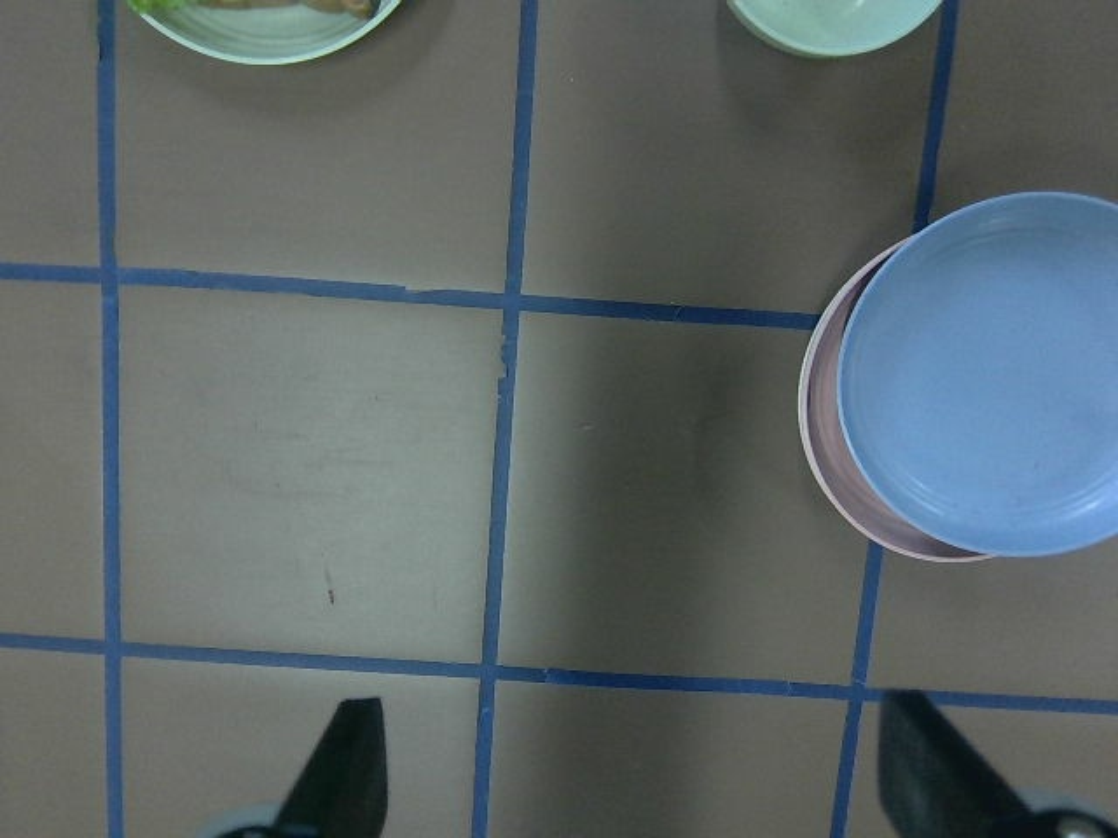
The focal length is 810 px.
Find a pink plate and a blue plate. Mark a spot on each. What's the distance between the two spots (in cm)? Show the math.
Pink plate: at (841, 479), depth ≈ 48.3 cm
Blue plate: at (980, 357), depth ≈ 48.3 cm
Offset across the image ≈ 11.2 cm
Depth offset = 48.3 - 48.3 = 0.0 cm
Total distance = sqrt(offset across the image^2 + depth offset^2) = sqrt(11.2^2 + 0.0^2) = 11.2 cm
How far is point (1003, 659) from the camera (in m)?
0.52
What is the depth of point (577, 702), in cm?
52.3
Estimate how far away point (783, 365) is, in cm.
49.1
